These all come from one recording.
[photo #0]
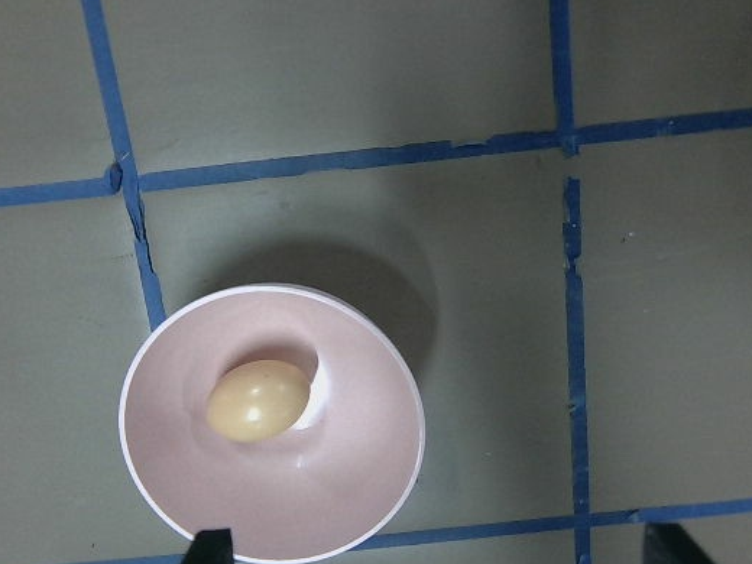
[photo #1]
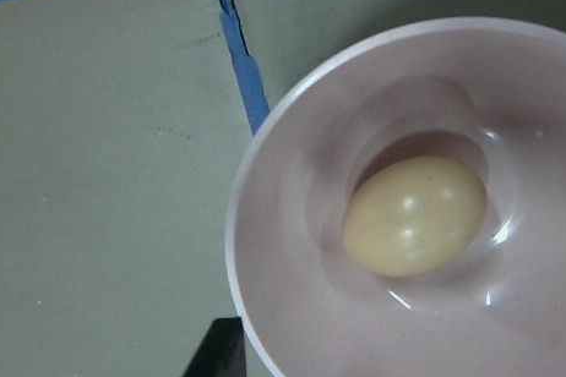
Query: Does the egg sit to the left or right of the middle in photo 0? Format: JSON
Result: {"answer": "left"}
